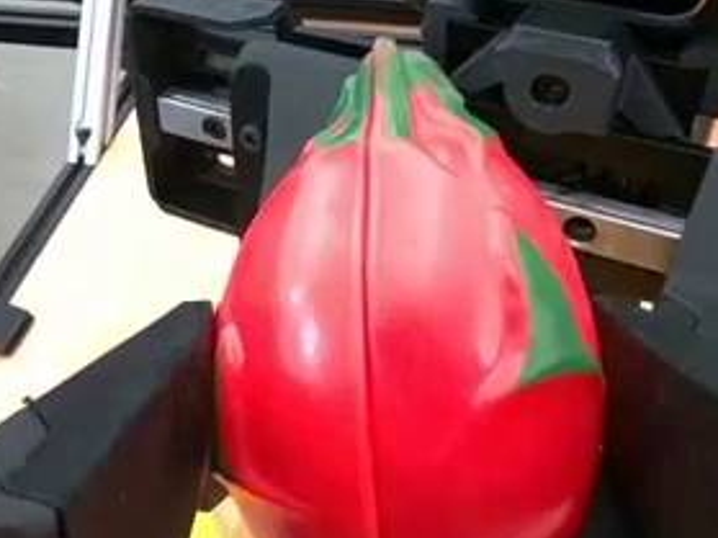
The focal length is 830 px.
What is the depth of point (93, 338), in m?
0.41
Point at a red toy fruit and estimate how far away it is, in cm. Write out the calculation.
Position in the image: (407, 346)
Edge pixels: (220, 346), (598, 346)
Span in pixels = 598 - 220 = 378 px
Real span ~ 4.2 cm
Distance = focal length * real span / span in pixels = 830 * 4.2 / 378 = 9.2 cm
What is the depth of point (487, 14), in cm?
16.3
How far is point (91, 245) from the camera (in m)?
0.46
